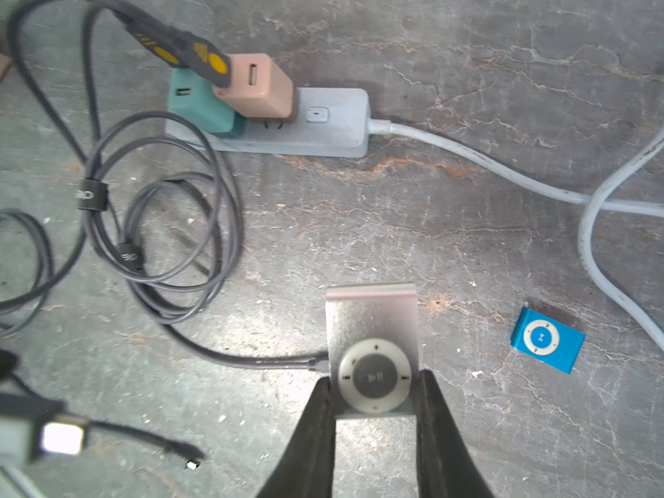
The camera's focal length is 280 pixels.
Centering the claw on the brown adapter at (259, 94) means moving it 7.2 cm to the left and 8.7 cm up.
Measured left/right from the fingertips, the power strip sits 3.3 cm to the left.
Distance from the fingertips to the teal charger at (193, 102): 20.3 cm.
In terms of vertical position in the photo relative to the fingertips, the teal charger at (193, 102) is further up.
